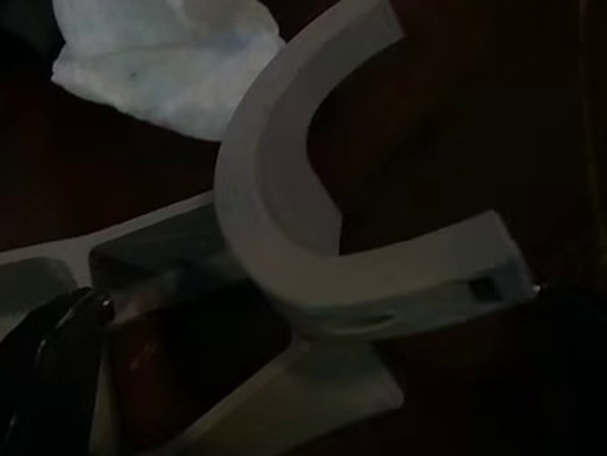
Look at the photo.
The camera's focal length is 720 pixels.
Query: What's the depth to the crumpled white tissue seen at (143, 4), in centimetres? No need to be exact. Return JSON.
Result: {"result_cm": 14}
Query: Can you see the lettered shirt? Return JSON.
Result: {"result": false}
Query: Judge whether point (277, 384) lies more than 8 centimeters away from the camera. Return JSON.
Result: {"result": true}
